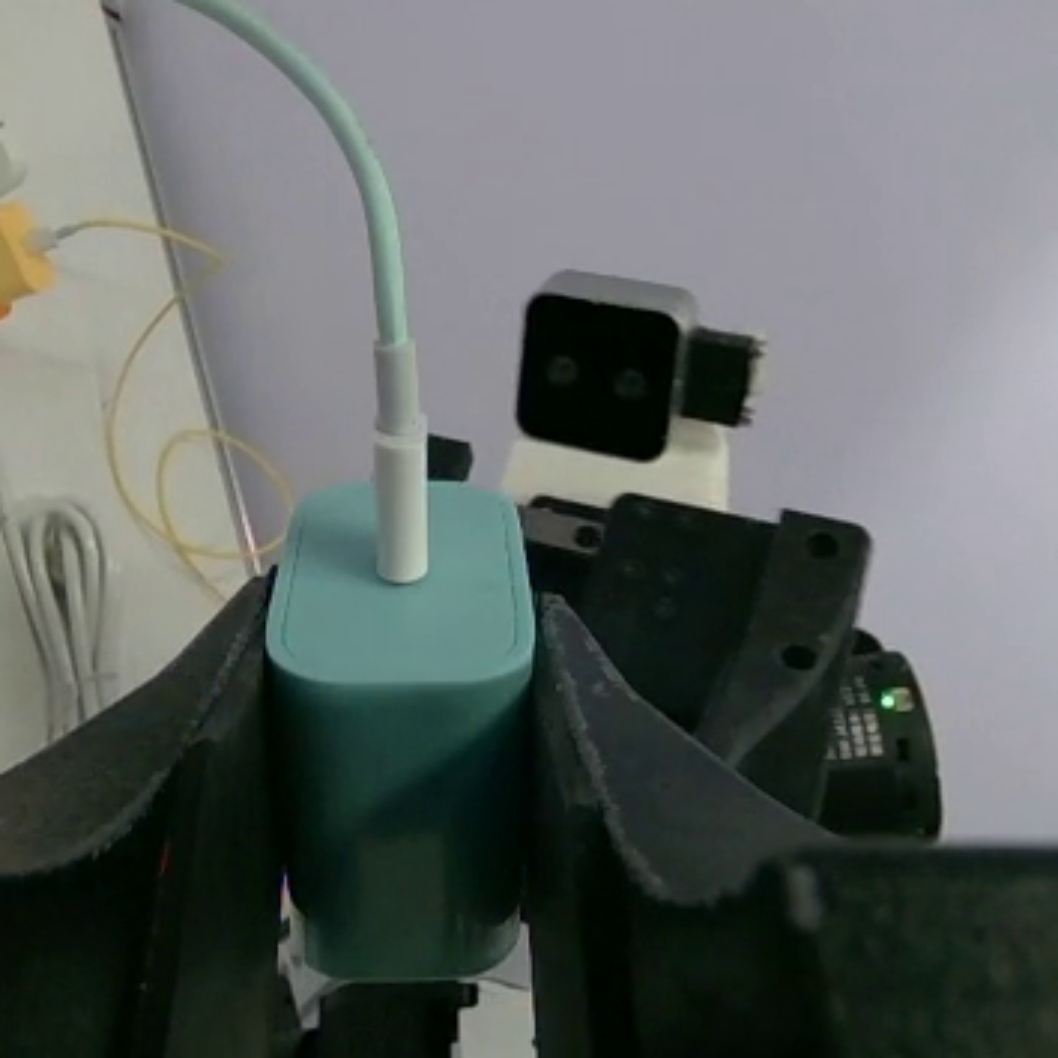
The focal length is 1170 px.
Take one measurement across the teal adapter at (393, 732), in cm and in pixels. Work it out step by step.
Real size ≈ 2.0 cm
Endpoints: (279, 732), (524, 732)
Size in pixels = 524 − 279 = 245 px
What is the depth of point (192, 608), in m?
0.733
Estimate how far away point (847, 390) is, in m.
0.782
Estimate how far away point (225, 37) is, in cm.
91.3
